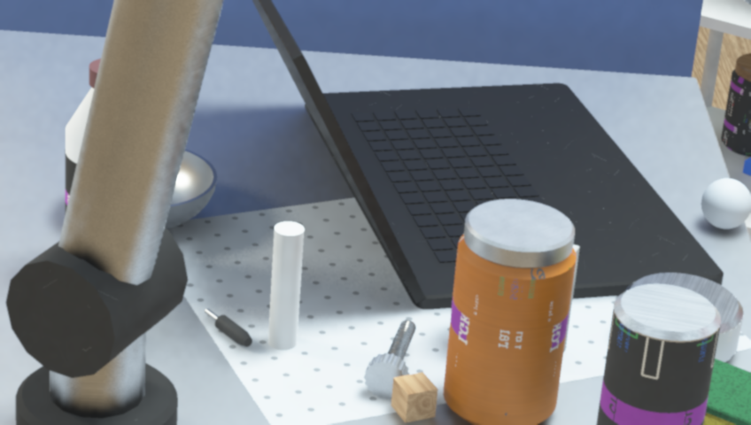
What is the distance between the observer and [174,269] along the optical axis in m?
1.25

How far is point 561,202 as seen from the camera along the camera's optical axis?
1.61 metres

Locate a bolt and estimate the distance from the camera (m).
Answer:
(390, 362), 1.344 m

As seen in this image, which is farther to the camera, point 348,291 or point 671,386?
point 348,291

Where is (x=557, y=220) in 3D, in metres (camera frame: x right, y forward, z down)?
(0.117, 1.306, 0.005)

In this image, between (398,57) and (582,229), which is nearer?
(582,229)

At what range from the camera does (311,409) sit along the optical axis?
1.34 m

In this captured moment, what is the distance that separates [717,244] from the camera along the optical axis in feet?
5.22

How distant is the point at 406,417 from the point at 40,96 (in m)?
0.56

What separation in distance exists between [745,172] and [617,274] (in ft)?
3.74

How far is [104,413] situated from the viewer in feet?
4.10

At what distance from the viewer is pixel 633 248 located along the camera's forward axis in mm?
1548

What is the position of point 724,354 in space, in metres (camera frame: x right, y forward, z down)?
(0.244, 1.419, 0.099)

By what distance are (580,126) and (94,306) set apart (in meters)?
0.66

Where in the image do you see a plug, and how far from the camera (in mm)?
[230,328], 1405 mm

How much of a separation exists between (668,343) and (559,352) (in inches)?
4.53

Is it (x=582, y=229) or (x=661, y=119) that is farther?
(x=661, y=119)

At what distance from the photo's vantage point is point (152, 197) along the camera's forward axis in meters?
1.18

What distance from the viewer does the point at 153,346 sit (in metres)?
1.40
